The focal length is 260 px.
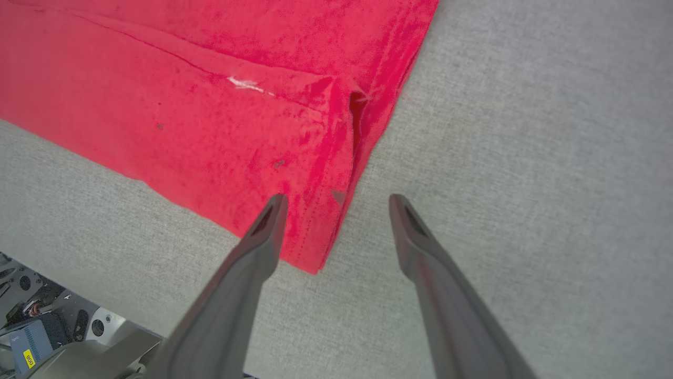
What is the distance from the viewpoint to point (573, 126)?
14.0 cm

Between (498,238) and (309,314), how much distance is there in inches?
4.71

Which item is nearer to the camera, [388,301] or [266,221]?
[266,221]

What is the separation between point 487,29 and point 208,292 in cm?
18.1

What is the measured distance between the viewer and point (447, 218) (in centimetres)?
14.6

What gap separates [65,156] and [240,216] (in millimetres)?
132

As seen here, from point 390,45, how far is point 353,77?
26 millimetres

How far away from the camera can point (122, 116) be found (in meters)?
0.15

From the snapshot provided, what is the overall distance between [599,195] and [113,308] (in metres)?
0.33

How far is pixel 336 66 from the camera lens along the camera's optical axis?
5.58 inches

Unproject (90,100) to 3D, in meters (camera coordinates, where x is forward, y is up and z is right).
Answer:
(0.158, 0.055, -0.156)

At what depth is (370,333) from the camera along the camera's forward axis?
0.16 meters

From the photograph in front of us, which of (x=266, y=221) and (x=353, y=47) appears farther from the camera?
(x=353, y=47)

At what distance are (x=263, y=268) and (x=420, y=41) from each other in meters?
0.14

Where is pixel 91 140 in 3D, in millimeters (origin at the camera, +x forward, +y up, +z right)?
(161, 30, -157)

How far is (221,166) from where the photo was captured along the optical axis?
0.15 metres

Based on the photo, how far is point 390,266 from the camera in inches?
5.94

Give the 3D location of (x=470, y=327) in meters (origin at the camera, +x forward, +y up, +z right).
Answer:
(0.059, -0.033, 0.031)

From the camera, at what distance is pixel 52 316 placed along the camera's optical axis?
0.42m

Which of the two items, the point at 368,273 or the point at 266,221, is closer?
the point at 266,221

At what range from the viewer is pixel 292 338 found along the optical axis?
162 mm
